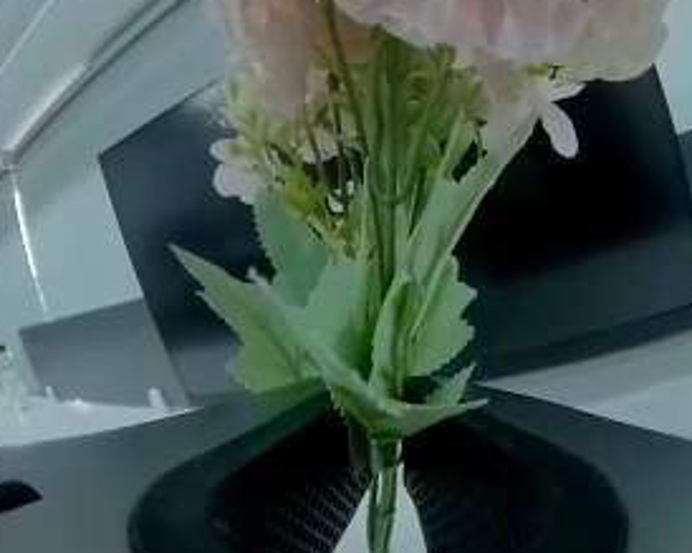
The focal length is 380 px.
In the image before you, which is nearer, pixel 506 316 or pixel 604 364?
pixel 506 316

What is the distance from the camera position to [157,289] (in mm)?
467

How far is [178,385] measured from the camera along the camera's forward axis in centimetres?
74.1

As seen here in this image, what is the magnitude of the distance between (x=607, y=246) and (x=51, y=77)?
5.222ft

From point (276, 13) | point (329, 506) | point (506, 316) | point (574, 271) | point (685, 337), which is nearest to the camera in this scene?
point (276, 13)

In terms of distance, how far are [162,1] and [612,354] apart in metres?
1.25

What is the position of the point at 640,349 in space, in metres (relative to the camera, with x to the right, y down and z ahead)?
(0.355, 0.108, 0.400)

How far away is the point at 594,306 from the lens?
292 mm

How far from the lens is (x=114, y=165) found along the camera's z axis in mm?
436

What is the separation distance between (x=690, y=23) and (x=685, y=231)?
0.32m

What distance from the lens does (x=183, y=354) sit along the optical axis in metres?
0.49

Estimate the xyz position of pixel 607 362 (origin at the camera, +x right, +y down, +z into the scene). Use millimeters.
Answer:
(315, 120, 415)

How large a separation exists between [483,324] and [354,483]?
253 mm

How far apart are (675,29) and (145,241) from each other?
726 mm

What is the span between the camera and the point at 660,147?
228 mm

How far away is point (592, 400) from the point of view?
38.0 cm

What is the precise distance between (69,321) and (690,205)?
118.0cm

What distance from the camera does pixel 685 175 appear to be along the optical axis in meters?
0.23

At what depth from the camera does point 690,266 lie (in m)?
0.25

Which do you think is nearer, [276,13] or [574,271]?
[276,13]

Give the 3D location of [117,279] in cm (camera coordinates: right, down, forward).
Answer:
(-72.9, 3.3, 116.1)

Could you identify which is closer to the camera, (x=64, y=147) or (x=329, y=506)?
(x=329, y=506)

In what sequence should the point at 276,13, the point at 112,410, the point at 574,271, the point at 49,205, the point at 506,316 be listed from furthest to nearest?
the point at 49,205 → the point at 112,410 → the point at 506,316 → the point at 574,271 → the point at 276,13
